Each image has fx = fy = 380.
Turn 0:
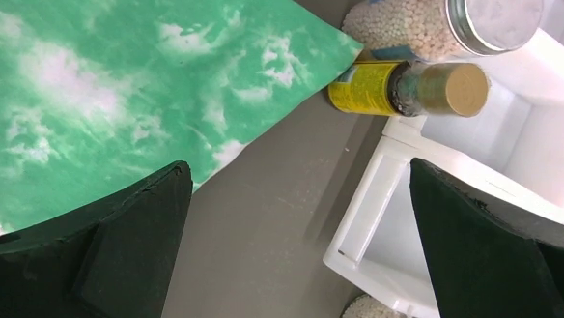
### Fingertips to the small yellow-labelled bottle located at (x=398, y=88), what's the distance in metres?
0.109 m

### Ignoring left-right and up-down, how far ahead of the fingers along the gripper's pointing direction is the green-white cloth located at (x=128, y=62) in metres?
0.113 m

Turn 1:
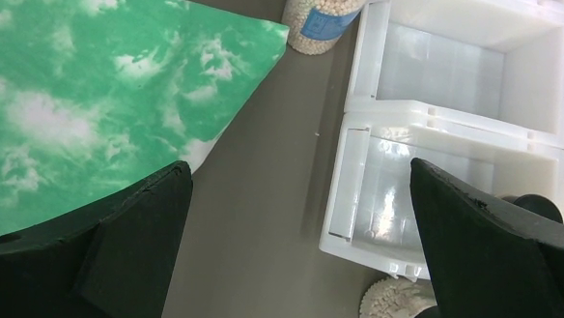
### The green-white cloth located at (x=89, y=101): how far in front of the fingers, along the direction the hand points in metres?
0.124 m

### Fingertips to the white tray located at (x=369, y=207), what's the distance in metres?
0.222 m

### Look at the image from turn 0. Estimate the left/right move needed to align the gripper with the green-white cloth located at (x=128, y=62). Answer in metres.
left by 0.117 m

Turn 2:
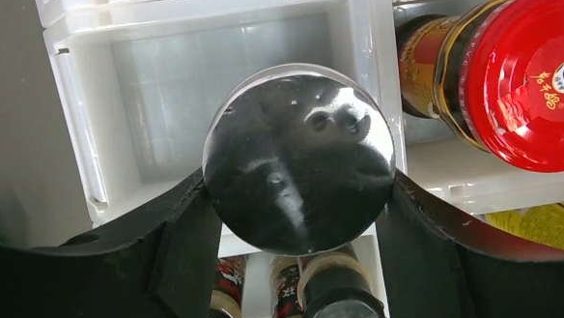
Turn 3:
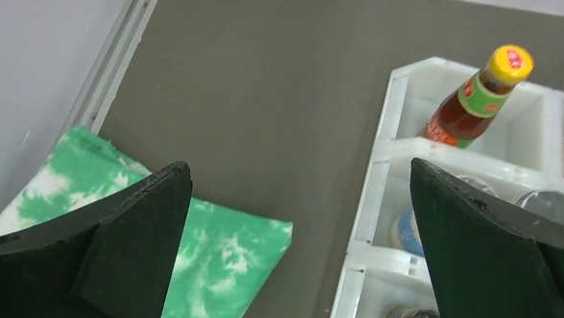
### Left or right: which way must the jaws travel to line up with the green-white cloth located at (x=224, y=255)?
left

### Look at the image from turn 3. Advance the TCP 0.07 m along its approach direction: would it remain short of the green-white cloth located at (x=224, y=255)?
no

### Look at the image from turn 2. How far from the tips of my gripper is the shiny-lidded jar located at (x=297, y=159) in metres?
0.042 m

